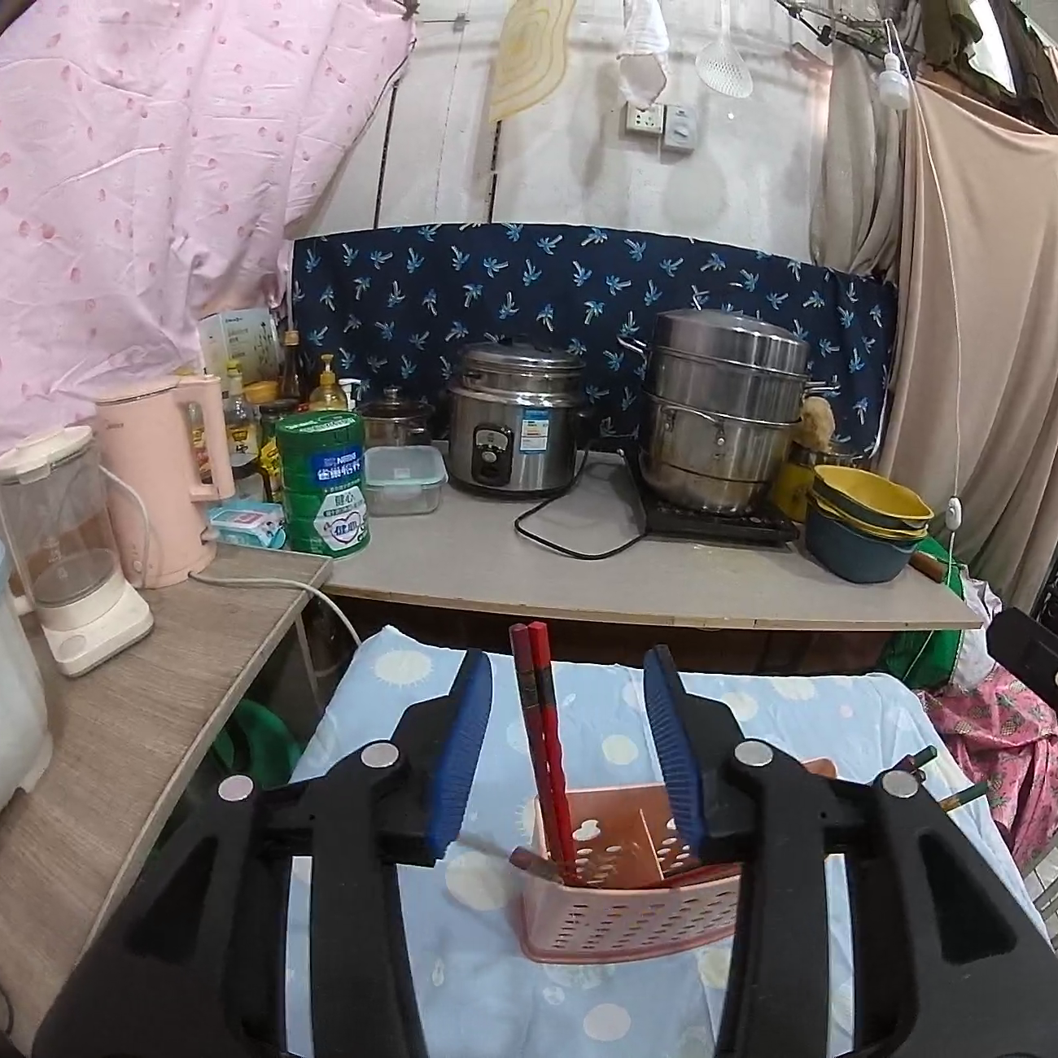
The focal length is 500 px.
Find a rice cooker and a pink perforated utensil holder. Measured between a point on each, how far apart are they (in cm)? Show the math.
Rice cooker: pixel (516, 398), depth: about 80.9 cm
Pink perforated utensil holder: pixel (629, 842), depth: about 25.5 cm
Offset across the image: about 42.0 cm
Depth offset = 80.9 - 25.5 = 55.4 cm
Straight-line distance = sqrt(offset across the image^2 + depth offset^2) = sqrt(42.0^2 + 55.4^2) = 69.5 cm
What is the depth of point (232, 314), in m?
0.802
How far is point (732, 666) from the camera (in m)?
0.801
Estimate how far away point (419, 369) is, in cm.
108.4
